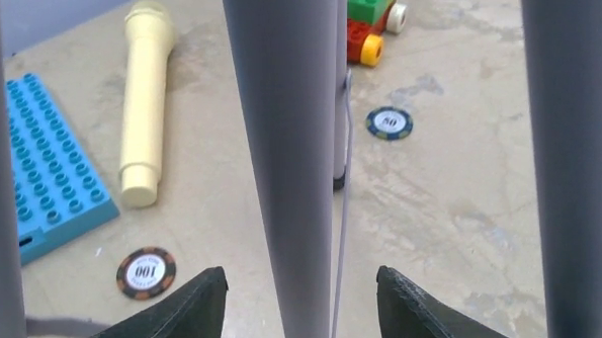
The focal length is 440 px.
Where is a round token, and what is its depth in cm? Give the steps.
Position in the image: (147, 268)
Edges: (124, 294), (167, 252)
Apparent size = √((167 - 124)² + (294 - 252)²) = 60 px
Physical size ≈ 4.0 cm
Distance from the camera = focal length × physical size / apparent size = 440 × 4.0 / 60 = 29.3 cm
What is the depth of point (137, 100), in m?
0.356
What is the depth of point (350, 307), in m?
0.280
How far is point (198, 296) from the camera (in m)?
0.111
